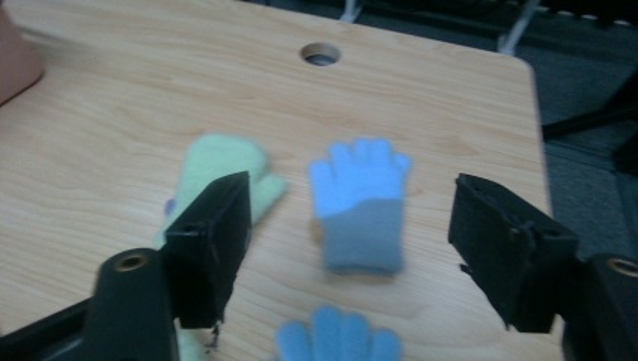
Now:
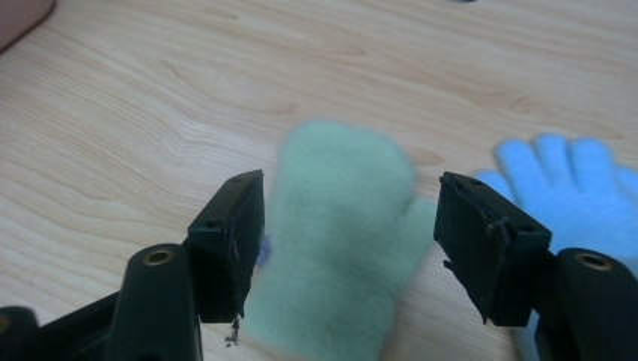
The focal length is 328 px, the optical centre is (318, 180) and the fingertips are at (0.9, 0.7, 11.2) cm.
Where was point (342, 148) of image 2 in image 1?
[222, 146]
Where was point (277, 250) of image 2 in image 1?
[179, 204]
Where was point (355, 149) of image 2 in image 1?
[230, 147]
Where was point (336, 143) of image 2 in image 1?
[219, 144]
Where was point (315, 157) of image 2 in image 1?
[205, 152]
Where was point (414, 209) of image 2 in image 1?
[265, 179]
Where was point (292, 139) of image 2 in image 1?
[193, 145]
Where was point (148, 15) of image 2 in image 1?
[109, 79]
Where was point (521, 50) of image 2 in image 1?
[354, 92]
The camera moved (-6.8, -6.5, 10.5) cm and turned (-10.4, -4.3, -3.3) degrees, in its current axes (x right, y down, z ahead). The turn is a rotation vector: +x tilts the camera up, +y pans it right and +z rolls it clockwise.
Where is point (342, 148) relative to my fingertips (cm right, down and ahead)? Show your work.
In image 1: (222, 146)
Lens distortion: small
With the camera's turn undone = (222, 146) rotated by (10.4, 4.3, 3.3) degrees = (249, 80)
Parallax in x = 249 - 342 = -93 px
Pixels from centre = 249 - 318 = -69 px
Depth = (focal length · move right - pixels from centre · move ahead) / parallax = (328 · (-6.8) - (-69) · 10.5) / (-93) = (-2230.4 - (-724.5)) / (-93) = -1505.9 / (-93) = 16.2 cm
Right of the camera = (x - centre x) · depth / focal length = (342 - 318) · 16.2 / 328 = 1.2 cm
Down from the camera = (y - centre y) · depth / focal length = (148 - 180) · 16.2 / 328 = -1.6 cm
Offset = (right, down, depth) - fingertips = (1.2, -1.6, 16.2) - (0.9, 0.7, 11.2) = (0.3, -2.3, 5.0) cm
If I closed now, would that point be between the fingertips? no
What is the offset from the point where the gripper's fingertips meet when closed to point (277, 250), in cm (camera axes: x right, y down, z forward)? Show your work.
In image 1: (179, 204)
Lens distortion: small
With the camera's turn undone = (179, 204) rotated by (10.4, 4.3, 3.3) degrees = (207, 137)
Parallax in y = 137 - 250 = -113 px
Pixels from centre = 137 - 180 = -43 px
Depth = (focal length · move down - pixels from centre · move ahead) / parallax = (328 · (-6.5) - (-43) · 10.5) / (-113) = (-2132 - (-451.5)) / (-113) = -1680.5 / (-113) = 14.9 cm
Right of the camera = (x - centre x) · depth / focal length = (277 - 318) · 14.9 / 328 = -1.9 cm
Down from the camera = (y - centre y) · depth / focal length = (250 - 180) · 14.9 / 328 = 3.2 cm
Offset = (right, down, depth) - fingertips = (-1.9, 3.2, 14.9) - (0.9, 0.7, 11.2) = (-2.8, 2.5, 3.7) cm
If I closed now, would that point be between the fingertips? no
